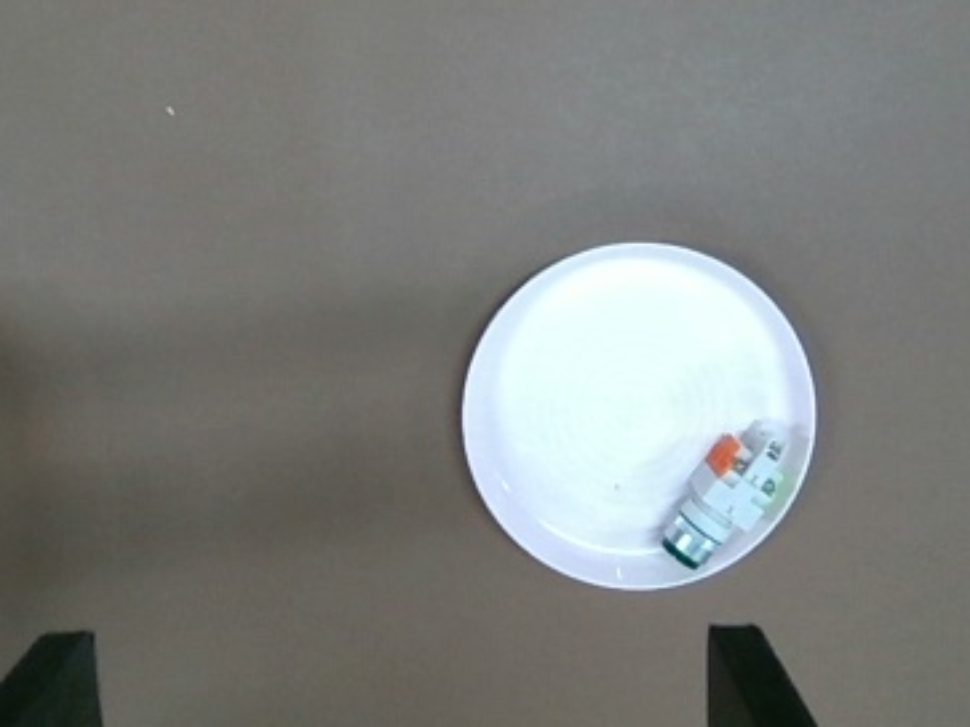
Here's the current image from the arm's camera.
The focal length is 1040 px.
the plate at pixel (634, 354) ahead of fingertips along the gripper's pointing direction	39.0 cm
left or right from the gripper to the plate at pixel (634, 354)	right
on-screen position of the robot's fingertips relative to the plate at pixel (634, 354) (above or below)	below
